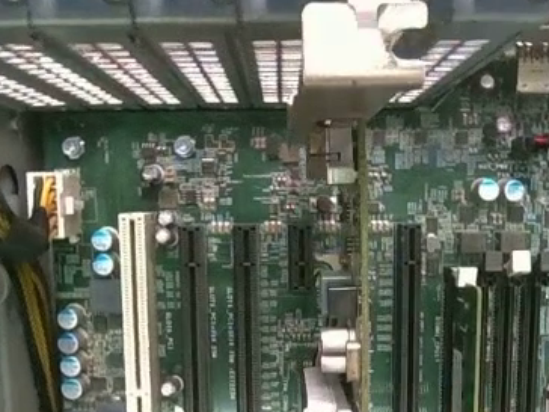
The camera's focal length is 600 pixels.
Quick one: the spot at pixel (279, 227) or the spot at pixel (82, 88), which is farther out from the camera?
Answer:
The spot at pixel (279, 227).
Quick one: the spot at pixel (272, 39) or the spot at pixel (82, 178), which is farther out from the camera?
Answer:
The spot at pixel (82, 178).
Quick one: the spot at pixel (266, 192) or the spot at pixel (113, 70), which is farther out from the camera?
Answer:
The spot at pixel (266, 192).
